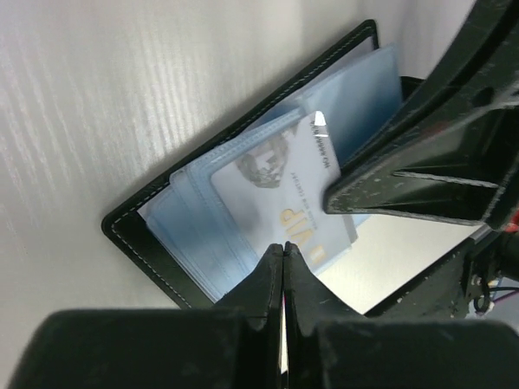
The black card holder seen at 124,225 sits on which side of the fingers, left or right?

left

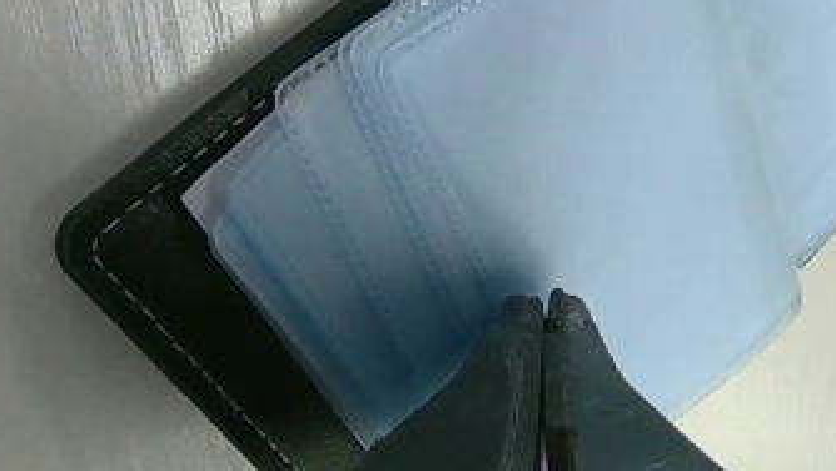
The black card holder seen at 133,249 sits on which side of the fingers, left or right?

left

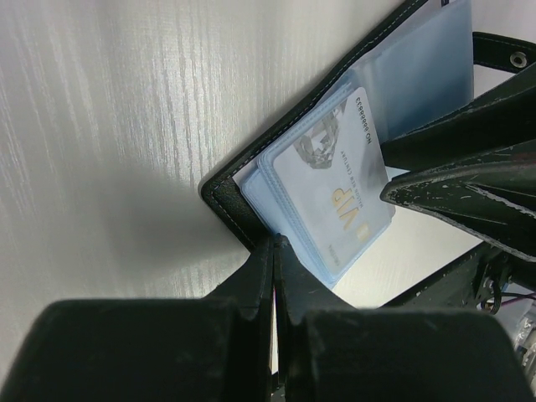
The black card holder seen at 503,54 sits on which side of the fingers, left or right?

right

